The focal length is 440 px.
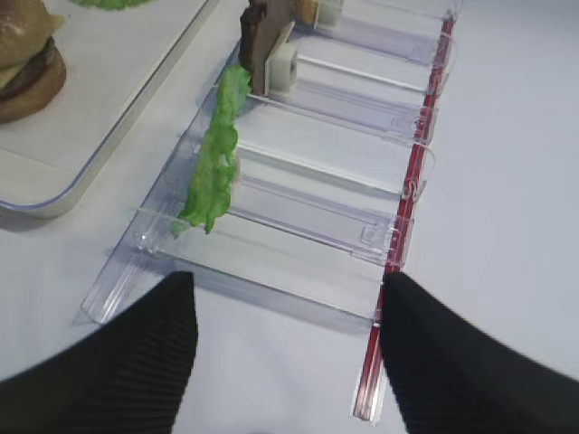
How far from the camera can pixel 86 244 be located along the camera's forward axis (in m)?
0.301

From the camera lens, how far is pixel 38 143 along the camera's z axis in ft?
1.124

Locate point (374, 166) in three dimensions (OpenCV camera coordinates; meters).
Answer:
(0.066, -0.029, 0.354)

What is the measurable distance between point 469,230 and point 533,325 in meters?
0.075

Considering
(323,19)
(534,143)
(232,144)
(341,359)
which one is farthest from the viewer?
(323,19)

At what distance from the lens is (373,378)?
0.875 ft

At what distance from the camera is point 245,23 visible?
12.20 inches

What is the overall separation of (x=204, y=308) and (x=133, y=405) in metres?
0.210

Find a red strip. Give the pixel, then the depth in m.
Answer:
(398, 262), 0.309 m

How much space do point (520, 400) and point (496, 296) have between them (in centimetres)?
26.6

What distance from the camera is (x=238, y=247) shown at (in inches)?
12.14

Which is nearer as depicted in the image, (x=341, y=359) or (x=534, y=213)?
(x=341, y=359)

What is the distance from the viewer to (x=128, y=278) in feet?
0.950

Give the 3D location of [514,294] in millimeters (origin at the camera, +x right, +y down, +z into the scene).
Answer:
(151, 62, 303)

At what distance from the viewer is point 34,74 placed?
34.6 cm

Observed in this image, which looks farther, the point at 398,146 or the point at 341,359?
the point at 398,146

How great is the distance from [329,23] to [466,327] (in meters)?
0.391

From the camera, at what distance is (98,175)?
332 mm
